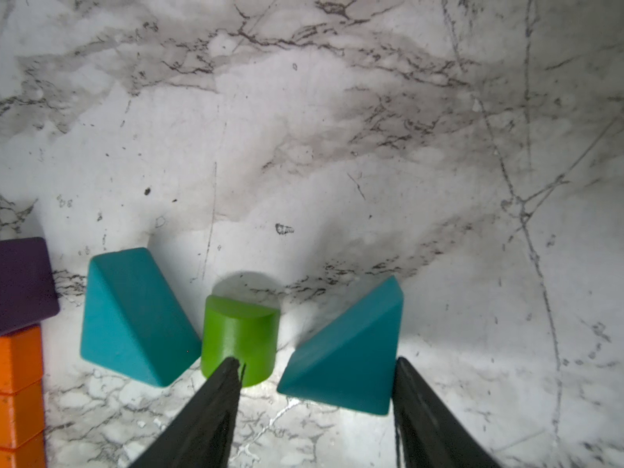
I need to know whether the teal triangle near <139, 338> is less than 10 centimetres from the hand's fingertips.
yes
